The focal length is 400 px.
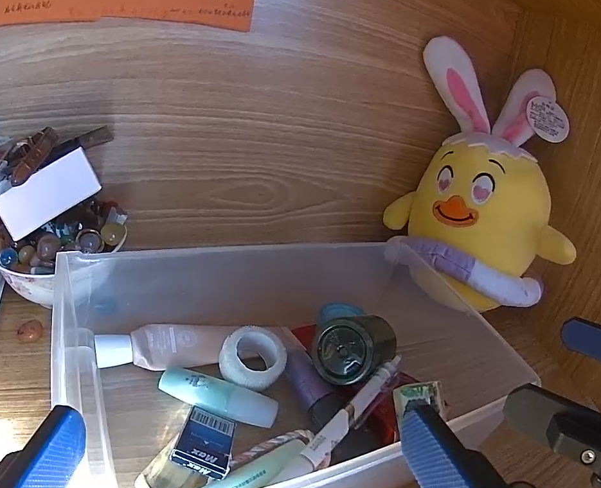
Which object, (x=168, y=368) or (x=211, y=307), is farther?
(x=211, y=307)

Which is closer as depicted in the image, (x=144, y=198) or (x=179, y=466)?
(x=179, y=466)

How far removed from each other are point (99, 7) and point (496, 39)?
1.356 feet

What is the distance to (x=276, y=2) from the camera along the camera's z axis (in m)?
0.29

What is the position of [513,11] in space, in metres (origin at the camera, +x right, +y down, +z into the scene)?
(0.268, -0.291, 0.371)

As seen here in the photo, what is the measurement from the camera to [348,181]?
1.353 ft

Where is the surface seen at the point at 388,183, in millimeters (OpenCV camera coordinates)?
(100, -69, 436)

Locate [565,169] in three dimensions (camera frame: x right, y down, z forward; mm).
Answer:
(289, -90, 355)

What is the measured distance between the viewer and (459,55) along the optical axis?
1.136 ft

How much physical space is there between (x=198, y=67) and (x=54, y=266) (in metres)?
0.19

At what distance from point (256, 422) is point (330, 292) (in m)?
0.13

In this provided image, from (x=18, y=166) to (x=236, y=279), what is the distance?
0.16 metres

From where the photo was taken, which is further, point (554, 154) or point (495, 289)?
point (554, 154)

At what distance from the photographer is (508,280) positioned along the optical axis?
0.31 m

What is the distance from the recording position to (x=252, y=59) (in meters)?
0.31

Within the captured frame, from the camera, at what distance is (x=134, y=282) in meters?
0.22

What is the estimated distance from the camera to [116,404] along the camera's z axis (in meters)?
0.20

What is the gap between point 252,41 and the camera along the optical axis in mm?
300

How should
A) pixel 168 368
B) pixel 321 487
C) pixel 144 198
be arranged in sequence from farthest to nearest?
1. pixel 144 198
2. pixel 168 368
3. pixel 321 487

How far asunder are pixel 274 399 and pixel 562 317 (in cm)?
33.2

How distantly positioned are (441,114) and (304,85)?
173mm

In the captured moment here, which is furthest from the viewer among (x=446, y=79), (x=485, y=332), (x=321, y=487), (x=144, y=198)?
(x=446, y=79)

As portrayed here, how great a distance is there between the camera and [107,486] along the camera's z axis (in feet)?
0.49
